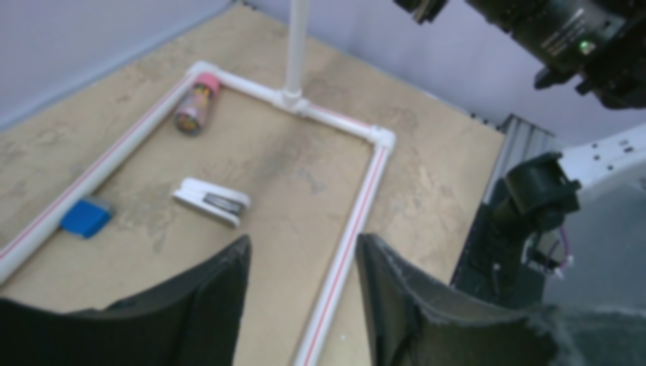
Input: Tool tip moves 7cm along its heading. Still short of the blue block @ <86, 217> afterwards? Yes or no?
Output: Yes
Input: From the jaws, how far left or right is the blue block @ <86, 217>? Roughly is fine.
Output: Left by 31cm
